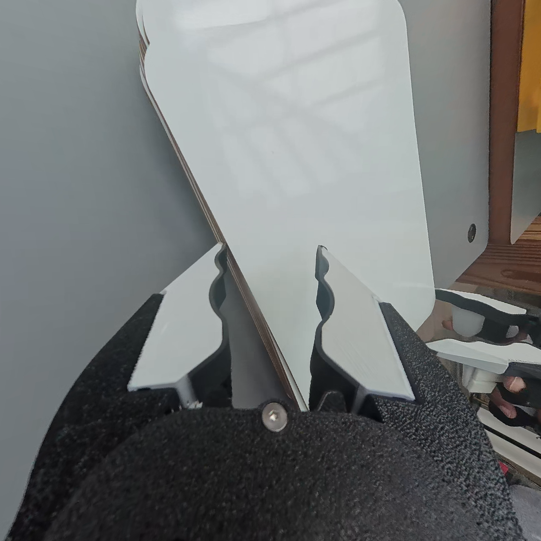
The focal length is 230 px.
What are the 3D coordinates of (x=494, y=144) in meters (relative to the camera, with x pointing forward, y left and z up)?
(0.406, -0.400, 0.224)

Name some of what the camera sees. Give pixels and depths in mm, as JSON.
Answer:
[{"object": "grey table", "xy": [73, 146], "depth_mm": 128}]

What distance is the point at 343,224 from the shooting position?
0.606 ft

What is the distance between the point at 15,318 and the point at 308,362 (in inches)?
7.58

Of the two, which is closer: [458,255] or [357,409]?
[357,409]

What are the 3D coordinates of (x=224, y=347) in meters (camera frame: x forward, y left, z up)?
(0.072, 0.015, -0.024)

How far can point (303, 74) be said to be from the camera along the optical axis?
0.146 metres

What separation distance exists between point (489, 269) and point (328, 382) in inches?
36.19

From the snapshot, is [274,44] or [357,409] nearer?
[357,409]

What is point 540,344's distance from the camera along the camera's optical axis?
222 mm

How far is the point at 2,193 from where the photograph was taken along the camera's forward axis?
4.62 inches

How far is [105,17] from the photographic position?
0.417ft

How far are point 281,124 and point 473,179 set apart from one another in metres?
0.434

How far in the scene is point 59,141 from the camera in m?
0.125

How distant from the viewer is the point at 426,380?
6.3cm

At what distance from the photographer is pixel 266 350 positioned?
204 mm

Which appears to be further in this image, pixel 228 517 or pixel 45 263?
pixel 45 263

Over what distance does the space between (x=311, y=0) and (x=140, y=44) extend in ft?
0.361
